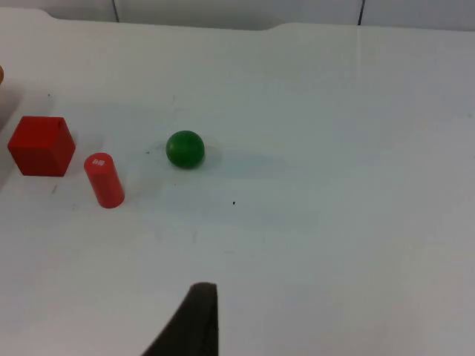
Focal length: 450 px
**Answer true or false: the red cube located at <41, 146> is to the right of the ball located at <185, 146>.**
false

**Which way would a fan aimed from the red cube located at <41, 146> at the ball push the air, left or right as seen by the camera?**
right

